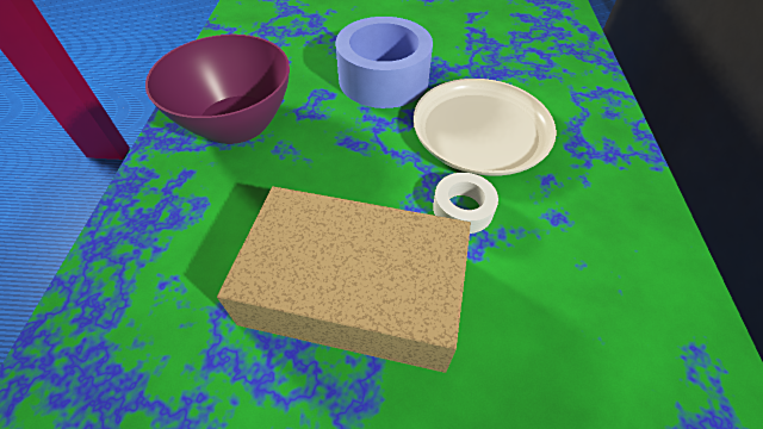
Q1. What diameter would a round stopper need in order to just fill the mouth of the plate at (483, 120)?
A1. about 14 cm

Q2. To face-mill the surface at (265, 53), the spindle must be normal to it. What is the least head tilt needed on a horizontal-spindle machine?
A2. about 18 degrees

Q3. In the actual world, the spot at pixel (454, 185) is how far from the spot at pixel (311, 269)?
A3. about 16 cm

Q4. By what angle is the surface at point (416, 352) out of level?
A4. about 90 degrees

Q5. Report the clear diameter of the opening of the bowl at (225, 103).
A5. about 13 cm

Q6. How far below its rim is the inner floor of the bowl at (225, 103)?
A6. about 6 cm

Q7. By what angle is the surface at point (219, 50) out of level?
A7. about 70 degrees

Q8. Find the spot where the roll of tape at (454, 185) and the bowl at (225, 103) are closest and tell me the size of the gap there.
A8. about 17 cm

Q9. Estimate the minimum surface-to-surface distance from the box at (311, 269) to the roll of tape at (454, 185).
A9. about 2 cm

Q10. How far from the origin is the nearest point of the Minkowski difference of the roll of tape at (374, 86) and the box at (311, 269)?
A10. about 17 cm

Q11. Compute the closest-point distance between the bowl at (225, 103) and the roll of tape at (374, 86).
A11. about 6 cm

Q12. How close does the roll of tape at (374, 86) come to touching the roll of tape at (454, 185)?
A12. about 13 cm

